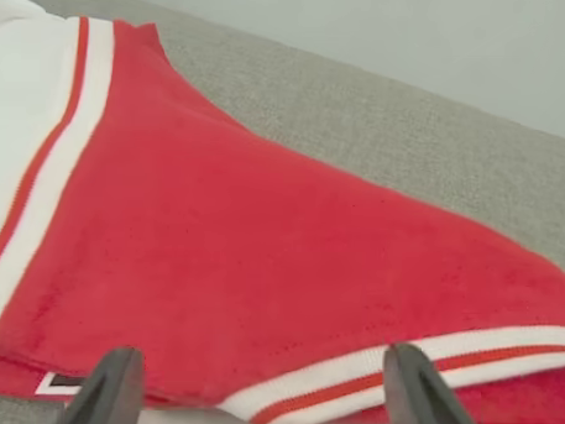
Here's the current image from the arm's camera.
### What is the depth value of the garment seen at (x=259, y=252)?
About 180 millimetres.

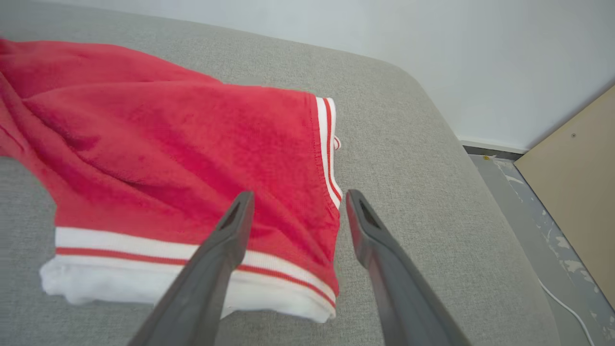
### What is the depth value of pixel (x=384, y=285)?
About 71 millimetres.

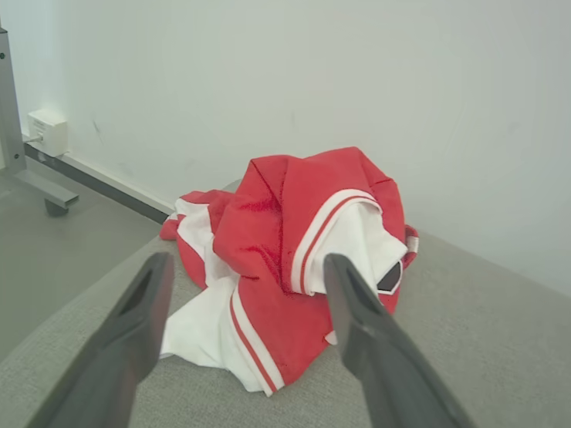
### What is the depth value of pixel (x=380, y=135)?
About 653 millimetres.

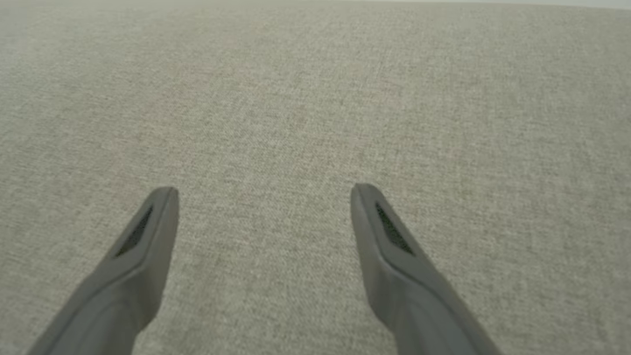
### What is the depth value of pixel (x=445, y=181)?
About 147 millimetres.

